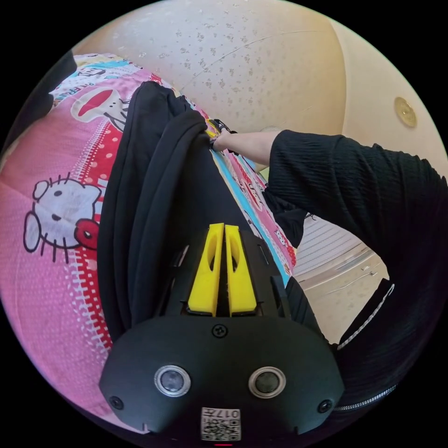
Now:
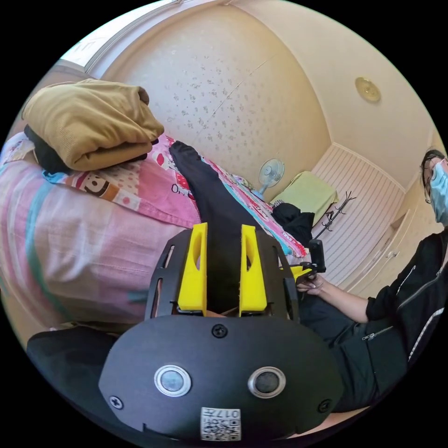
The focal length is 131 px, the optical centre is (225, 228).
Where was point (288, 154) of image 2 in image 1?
[294, 127]
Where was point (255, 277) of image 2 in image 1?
moved
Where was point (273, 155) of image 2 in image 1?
[278, 123]
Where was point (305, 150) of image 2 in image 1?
[313, 129]
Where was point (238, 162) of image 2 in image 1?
[236, 120]
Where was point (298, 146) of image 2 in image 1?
[308, 123]
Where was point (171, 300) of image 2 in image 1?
on the gripper
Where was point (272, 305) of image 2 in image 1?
on the gripper
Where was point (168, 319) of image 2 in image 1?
on the gripper
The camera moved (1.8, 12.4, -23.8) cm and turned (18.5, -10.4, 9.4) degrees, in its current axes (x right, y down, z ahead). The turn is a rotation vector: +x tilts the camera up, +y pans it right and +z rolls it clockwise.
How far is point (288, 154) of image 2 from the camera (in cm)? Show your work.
In image 1: (294, 127)
Lens distortion: too large to triangulate
Depth by eye ≈ 218.2 cm
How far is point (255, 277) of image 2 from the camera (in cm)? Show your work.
In image 1: it moved, so can't triangulate
Depth by eye ≈ 7.5 cm
